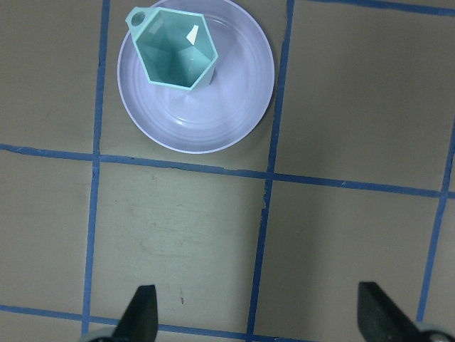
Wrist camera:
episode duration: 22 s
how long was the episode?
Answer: The episode lasted 22 s.
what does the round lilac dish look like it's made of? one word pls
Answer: Plastic
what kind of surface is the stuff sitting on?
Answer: It's a flat grey-brown surface marked with a grid of blue lines.
What would it take, sideways and vertically, for the arm to point at the cup at (176, 50) in cm? A rough figure will do. Use signs: + is right and down.
Answer: -8, -18
Camera distance of the cup at (176, 50) in cm? A rough figure will do.
Answer: 43
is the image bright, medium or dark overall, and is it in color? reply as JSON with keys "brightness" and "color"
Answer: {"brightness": "medium", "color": true}
